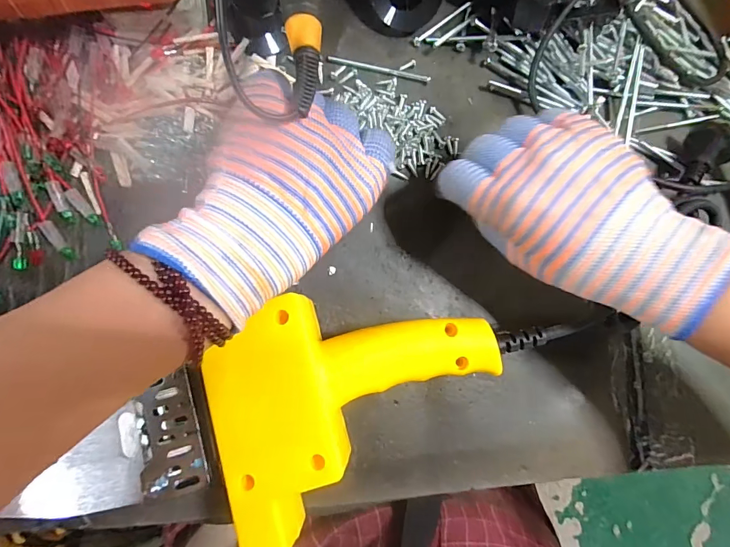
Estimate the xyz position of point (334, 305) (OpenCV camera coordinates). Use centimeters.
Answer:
(-2.0, 2.1, 26.7)

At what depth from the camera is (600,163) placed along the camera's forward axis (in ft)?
0.616

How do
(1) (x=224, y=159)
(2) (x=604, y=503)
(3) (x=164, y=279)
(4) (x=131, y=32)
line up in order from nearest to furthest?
(3) (x=164, y=279), (1) (x=224, y=159), (4) (x=131, y=32), (2) (x=604, y=503)

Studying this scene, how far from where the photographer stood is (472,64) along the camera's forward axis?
0.284 metres

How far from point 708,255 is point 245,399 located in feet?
0.763

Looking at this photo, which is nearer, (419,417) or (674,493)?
(419,417)

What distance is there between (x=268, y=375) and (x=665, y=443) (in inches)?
11.04

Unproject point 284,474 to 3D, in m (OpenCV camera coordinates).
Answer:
(-0.040, 0.102, 0.209)

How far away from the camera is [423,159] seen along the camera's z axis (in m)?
0.272

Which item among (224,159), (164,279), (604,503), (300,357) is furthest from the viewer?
(604,503)

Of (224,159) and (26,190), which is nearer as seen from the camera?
(224,159)

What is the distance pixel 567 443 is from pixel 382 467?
12.6 centimetres

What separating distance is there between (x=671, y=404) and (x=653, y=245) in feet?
0.566

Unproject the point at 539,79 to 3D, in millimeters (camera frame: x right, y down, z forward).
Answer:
(127, -141, 281)

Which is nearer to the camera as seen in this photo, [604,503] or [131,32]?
[131,32]

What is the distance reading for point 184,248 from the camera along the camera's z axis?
167 mm

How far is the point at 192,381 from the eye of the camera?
0.215 meters

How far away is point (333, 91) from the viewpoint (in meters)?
0.270

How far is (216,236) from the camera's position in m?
0.175

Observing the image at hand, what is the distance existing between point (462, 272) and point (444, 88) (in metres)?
0.132

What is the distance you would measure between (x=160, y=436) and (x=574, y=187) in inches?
10.09

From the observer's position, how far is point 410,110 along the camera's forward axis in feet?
0.895

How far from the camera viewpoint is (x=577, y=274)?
19.6cm
